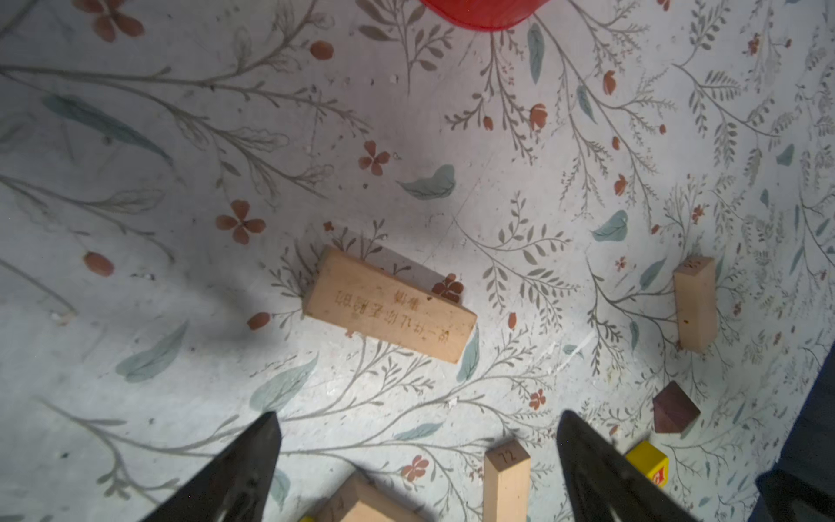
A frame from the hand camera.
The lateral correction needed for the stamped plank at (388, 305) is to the left.
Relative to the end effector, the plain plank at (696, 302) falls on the right.
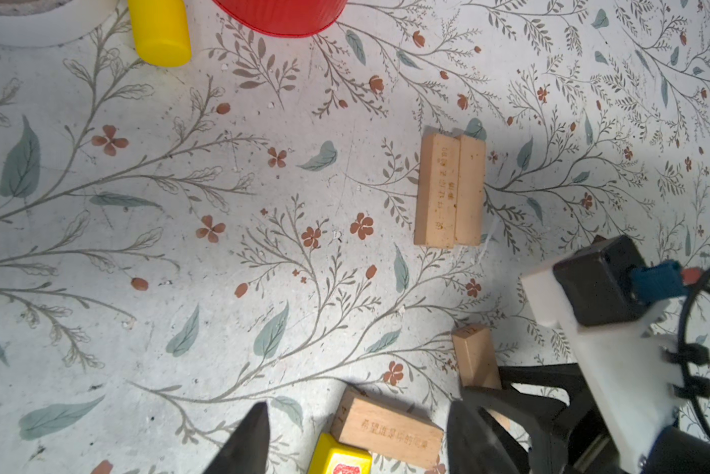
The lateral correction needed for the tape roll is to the left.
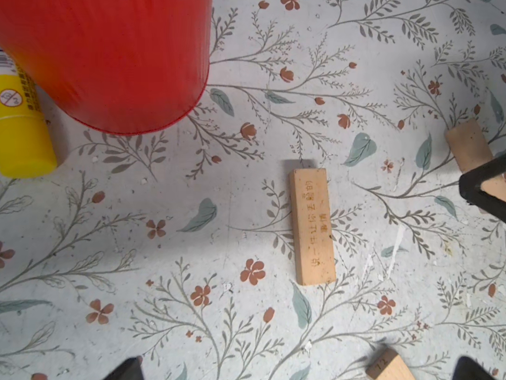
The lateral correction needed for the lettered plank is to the right.
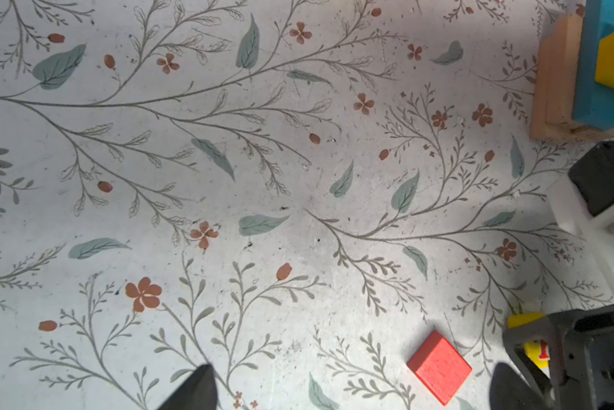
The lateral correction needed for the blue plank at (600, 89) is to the right.
